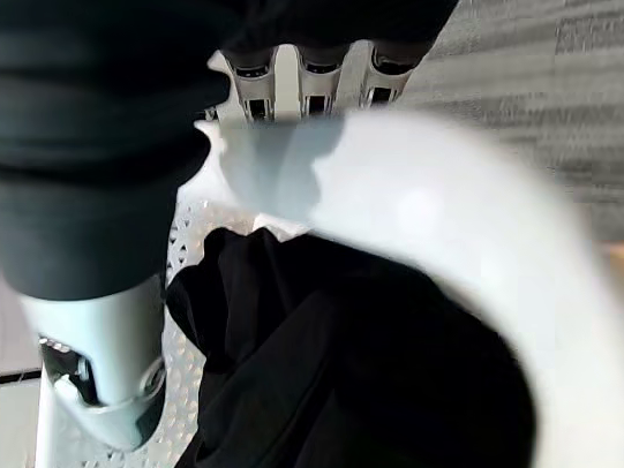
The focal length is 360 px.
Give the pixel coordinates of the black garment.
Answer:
(355, 384)

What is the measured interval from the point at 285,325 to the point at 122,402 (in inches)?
2.66

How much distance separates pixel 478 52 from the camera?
1.980 ft

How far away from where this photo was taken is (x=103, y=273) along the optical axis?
0.057 m

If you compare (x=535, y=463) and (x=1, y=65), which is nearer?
(x=1, y=65)

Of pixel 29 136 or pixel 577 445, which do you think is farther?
pixel 577 445

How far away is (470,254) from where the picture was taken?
89 millimetres

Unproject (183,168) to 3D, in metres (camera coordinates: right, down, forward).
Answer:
(-0.021, -0.011, 0.058)

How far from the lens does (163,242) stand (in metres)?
0.065

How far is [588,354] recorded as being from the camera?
0.244 ft

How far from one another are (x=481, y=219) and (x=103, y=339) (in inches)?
3.25

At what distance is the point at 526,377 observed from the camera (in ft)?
0.333

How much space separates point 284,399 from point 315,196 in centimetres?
6.7

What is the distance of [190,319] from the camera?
24.4cm

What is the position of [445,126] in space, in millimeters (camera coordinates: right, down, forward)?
(35, -29, 101)

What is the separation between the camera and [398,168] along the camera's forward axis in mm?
94

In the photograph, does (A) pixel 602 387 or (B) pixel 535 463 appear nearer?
(A) pixel 602 387

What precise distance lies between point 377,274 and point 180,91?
0.143 meters
